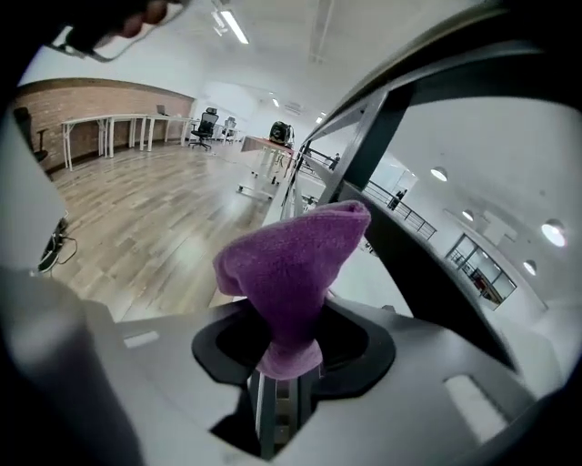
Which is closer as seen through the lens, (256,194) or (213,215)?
(213,215)

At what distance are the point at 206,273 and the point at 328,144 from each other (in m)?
8.571

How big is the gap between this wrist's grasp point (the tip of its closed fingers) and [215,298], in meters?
0.762

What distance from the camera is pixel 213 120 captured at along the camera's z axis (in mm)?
2967

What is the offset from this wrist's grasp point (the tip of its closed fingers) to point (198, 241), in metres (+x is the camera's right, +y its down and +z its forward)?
(-0.705, 0.047, 0.806)

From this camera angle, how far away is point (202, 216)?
3.782 feet

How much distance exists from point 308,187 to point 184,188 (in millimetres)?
3463

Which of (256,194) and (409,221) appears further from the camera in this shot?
(409,221)

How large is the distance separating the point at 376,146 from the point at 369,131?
0.069ft

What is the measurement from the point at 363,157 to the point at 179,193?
180.2 centimetres

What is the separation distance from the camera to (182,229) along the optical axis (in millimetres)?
924

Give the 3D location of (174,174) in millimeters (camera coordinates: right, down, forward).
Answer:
(-1744, -795, 1555)

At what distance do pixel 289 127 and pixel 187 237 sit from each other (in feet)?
7.812

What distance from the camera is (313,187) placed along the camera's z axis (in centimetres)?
420.5

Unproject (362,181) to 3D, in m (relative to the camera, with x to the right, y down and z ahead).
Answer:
(0.097, -0.066, 0.174)

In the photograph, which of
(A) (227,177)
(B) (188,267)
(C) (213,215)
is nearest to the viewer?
(B) (188,267)

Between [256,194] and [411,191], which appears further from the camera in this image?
[411,191]

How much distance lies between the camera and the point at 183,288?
0.600m

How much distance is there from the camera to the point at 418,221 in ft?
15.223

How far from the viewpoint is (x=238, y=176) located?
2.417m

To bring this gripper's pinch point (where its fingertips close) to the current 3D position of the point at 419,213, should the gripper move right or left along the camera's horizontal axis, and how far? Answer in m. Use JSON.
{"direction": "right", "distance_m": 5.457}

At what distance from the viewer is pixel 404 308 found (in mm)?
1085

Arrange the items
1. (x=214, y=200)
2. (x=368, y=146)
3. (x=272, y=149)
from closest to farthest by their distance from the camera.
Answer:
(x=368, y=146) < (x=214, y=200) < (x=272, y=149)

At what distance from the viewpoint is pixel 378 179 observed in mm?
6173

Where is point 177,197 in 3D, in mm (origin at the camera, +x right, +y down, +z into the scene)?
(-1253, -342, 1210)

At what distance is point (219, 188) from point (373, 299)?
2532 millimetres

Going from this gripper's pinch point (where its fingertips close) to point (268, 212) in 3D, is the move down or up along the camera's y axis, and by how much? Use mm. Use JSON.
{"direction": "up", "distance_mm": 225}
